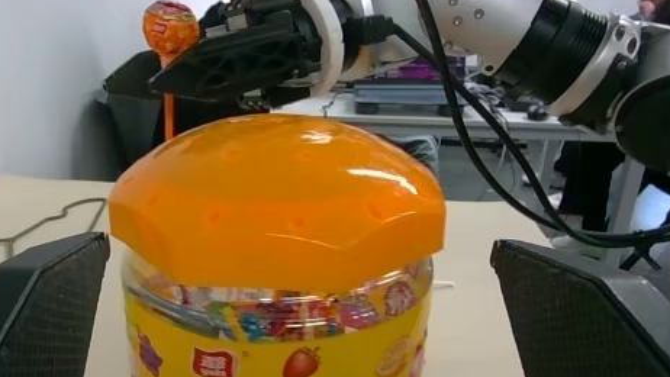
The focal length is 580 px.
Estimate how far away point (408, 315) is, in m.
0.208
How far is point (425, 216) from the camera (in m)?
0.199
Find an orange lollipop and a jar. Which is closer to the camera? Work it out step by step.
Orange lollipop: pixel (170, 22), depth ≈ 25.4 cm
Jar: pixel (280, 232), depth ≈ 19.4 cm
Depths: 19.4 < 25.4
Closer: jar
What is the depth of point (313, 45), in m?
0.276
